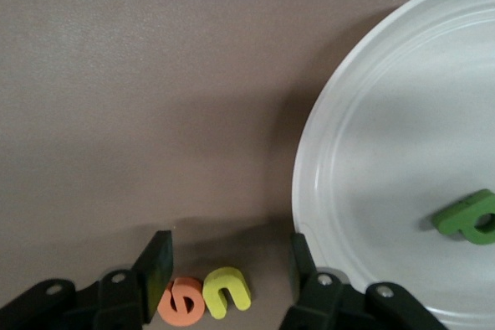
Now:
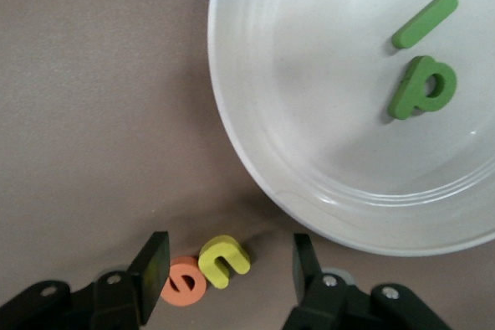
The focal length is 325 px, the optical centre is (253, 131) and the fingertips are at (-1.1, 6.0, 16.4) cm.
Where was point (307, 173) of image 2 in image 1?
[330, 222]
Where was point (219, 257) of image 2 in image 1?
[224, 288]
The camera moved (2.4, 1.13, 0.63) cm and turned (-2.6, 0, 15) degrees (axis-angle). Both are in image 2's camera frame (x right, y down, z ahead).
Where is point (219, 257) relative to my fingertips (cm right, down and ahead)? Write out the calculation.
Match in image 1: (224, 288)
Lens distortion: small
Corrected for the turn = (224, 288) rotated by (2.6, 0, -15) degrees = (263, 272)
Parallax in x = 263 − 219 = 44 px
Pixels from centre = 263 − 253 = 10 px
Depth = (focal length × move right − pixels from centre × move ahead) ÷ parallax = (325 × 2.4 − 10 × 0.63) ÷ 44 = (780 − 6.3) ÷ 44 = 773.7 ÷ 44 = 17.6 cm
Right of the camera = (x − centre x) × depth ÷ focal length = (219 − 253) × 17.6 ÷ 325 = -1.8 cm
Down from the camera = (y − centre y) × depth ÷ focal length = (257 − 131) × 17.6 ÷ 325 = 6.8 cm
Offset = (right, down, depth) − fingertips = (-1.8, 6.8, 17.6) − (-1.1, 6.0, 16.4) = (-0.7, 0.8, 1.2) cm
Would the fingertips close on that exact spot? maybe
